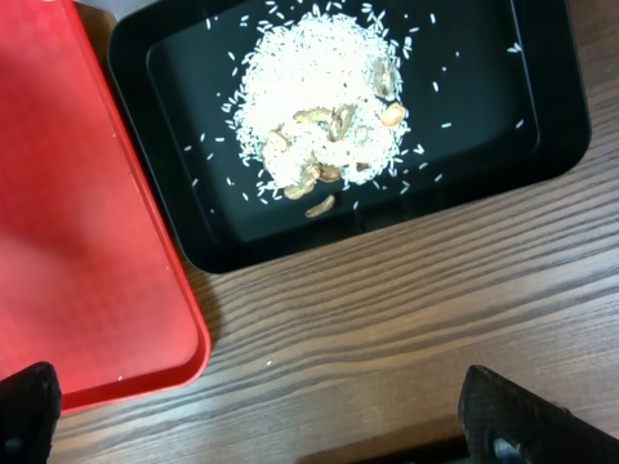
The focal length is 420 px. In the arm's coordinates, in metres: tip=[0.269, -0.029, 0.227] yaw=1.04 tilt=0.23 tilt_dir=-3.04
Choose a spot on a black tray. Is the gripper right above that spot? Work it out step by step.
Black tray: at (504, 88)
Going straight down, the gripper lands at: (304, 203)
Offset right in the picture ≈ 0.132 m
Offset up in the picture ≈ 0.083 m
Picture right, in the arm's axes = (cos(yaw), sin(yaw)) = (cos(1.04), sin(1.04)) = (0.506, 0.862)
Picture up, in the arm's axes = (-sin(yaw), cos(yaw)) = (-0.862, 0.506)
Move = offset right × picture right + offset up × picture up = 0.132 × (0.506, 0.862) + 0.083 × (-0.862, 0.506) = (-0.005, 0.156) m
Target = tip + move = (0.269, -0.029) + (-0.005, 0.156) = (0.264, 0.127) m
Length of the move = √((-0.005)² + 0.156²) = 0.156 m
Lined up (within 0.02 m)? 0.156 ≥ 0.02, so no
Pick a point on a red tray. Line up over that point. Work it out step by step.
Red tray: at (9, 232)
Going straight down, the gripper lands at: (304, 203)
Offset right in the picture ≈ -0.262 m
Offset up in the picture ≈ -0.034 m
Picture right, in the arm's axes = (cos(yaw), sin(yaw)) = (cos(1.04), sin(1.04)) = (0.506, 0.862)
Picture up, in the arm's axes = (-sin(yaw), cos(yaw)) = (-0.862, 0.506)
Move = offset right × picture right + offset up × picture up = -0.262 × (0.506, 0.862) + (-0.034) × (-0.862, 0.506) = (-0.103, -0.243) m
Target = tip + move = (0.269, -0.029) + (-0.103, -0.243) = (0.166, -0.272) m
Length of the move = √((-0.103)² + (-0.243)²) = 0.264 m
Already lined up (within 0.02 m)? 0.264 ≥ 0.02, so no
